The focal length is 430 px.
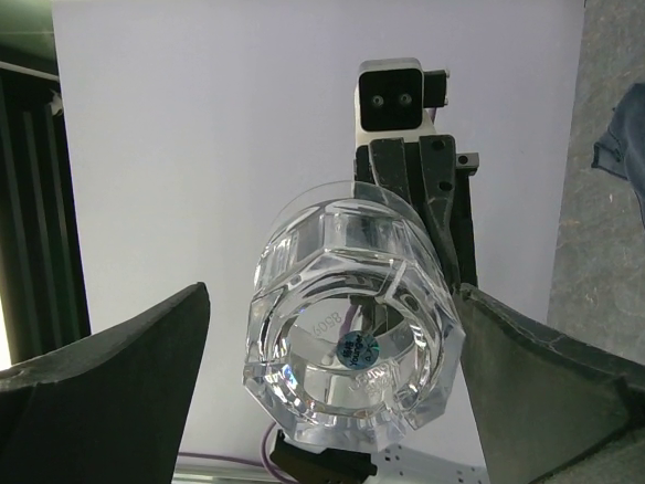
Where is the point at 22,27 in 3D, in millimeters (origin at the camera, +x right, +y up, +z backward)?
(-1155, 827, -1685)

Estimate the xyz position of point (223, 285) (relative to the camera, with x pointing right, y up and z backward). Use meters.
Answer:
(-0.200, -0.089, -0.878)

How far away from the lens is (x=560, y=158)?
30.16 inches

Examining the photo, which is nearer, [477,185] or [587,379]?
[587,379]

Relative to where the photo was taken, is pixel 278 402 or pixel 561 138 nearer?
pixel 278 402

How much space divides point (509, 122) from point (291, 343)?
75.8 cm

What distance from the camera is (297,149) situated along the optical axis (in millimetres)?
807

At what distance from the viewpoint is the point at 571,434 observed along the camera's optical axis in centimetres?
7.3

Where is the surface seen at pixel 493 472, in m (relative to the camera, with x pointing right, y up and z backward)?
(0.044, -0.060, -0.110)

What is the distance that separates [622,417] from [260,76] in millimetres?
809

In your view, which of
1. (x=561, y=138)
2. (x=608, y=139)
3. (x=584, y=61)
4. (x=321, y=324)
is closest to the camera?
(x=321, y=324)

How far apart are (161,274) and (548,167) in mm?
775

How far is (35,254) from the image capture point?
7.272 feet

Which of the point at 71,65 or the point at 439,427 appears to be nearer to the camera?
the point at 71,65

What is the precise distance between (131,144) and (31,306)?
1814mm

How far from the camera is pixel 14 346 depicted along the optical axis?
6.882ft

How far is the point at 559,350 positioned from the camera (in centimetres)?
8.6

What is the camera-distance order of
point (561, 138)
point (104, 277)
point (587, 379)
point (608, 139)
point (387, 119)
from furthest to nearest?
point (104, 277), point (561, 138), point (608, 139), point (387, 119), point (587, 379)

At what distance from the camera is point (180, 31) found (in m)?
0.780

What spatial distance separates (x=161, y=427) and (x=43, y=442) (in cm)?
4.6

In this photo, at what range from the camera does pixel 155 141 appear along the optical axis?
0.827 m

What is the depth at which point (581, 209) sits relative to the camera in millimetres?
639

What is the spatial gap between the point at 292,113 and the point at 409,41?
24.1 centimetres
